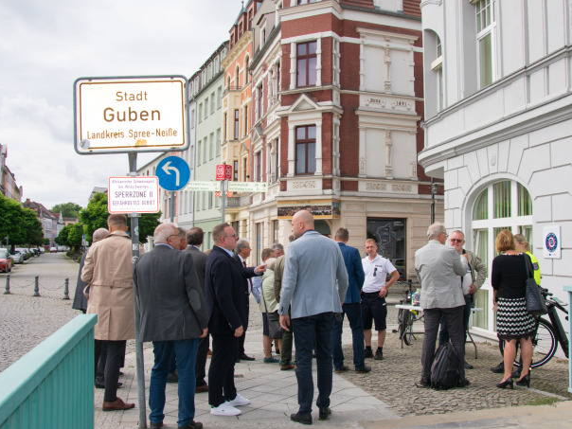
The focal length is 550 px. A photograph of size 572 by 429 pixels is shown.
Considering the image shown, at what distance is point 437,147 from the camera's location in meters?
12.4

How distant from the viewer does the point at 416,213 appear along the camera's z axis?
24950mm

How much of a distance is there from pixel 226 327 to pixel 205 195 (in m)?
41.4

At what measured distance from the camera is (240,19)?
1489 inches

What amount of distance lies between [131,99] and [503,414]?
4672 millimetres

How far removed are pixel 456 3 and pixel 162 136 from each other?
27.9 ft

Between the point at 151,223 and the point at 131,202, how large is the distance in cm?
4872

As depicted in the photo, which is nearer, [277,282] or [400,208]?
[277,282]

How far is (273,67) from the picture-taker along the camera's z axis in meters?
27.2

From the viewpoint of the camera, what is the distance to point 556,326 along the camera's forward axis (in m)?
7.35

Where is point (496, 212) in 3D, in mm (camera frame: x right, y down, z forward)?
(3960, -36, 10256)

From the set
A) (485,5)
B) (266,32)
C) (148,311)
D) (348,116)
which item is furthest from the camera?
(266,32)

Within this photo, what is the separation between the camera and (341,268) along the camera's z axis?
5822 millimetres

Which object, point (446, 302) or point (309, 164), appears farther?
point (309, 164)

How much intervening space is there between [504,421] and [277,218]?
66.7 feet

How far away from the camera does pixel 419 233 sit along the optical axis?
25.0 metres

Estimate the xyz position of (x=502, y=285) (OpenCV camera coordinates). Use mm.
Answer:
(2578, 846, 6502)

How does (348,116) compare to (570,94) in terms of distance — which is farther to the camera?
(348,116)

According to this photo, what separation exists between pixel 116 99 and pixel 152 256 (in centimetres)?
162

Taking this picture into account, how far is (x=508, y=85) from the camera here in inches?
381

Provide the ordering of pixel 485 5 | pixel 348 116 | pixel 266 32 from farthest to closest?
pixel 266 32 → pixel 348 116 → pixel 485 5

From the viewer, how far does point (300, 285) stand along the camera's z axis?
5507 millimetres

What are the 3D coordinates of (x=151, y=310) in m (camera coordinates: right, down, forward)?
(-1.22, 0.87, 5.09)
